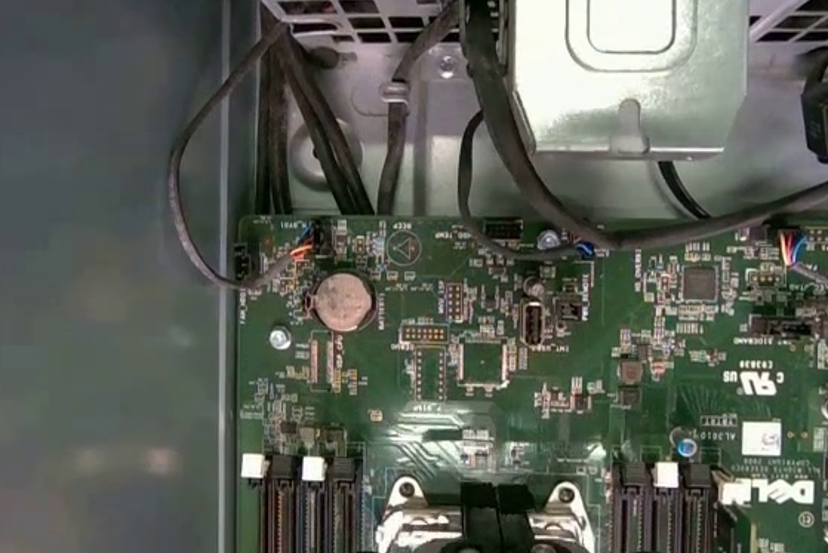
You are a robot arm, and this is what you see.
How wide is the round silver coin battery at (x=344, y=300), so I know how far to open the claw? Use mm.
20 mm.
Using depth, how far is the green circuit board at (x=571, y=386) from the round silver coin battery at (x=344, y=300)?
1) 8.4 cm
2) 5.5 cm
1)
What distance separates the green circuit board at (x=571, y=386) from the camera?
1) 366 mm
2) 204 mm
2)
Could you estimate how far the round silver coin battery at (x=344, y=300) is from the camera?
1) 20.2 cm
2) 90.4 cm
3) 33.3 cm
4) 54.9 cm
1)
